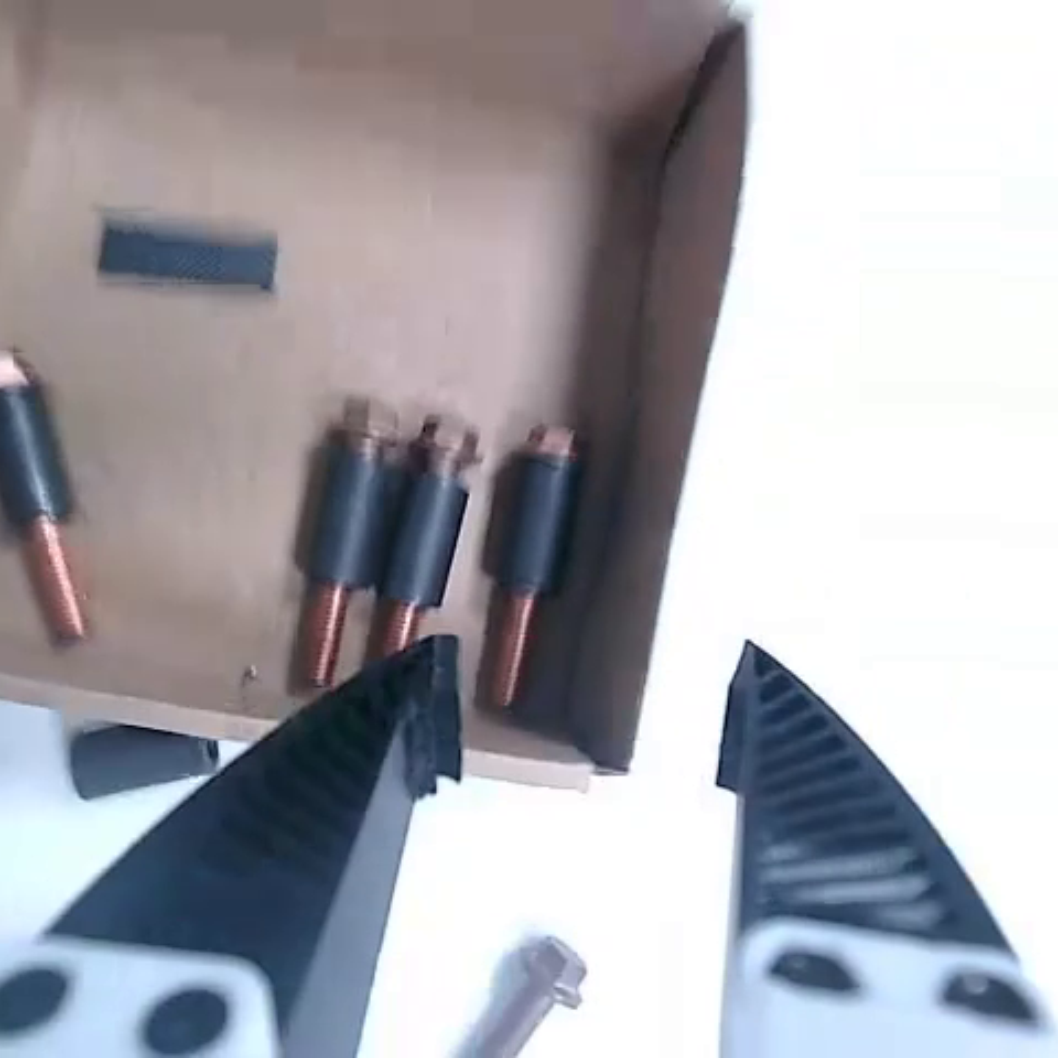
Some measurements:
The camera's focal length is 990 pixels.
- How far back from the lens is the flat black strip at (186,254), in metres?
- Around 0.272 metres.
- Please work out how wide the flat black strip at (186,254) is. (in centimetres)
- Looks like 1.6 centimetres.
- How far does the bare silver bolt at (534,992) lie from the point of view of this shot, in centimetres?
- About 25.2 centimetres.
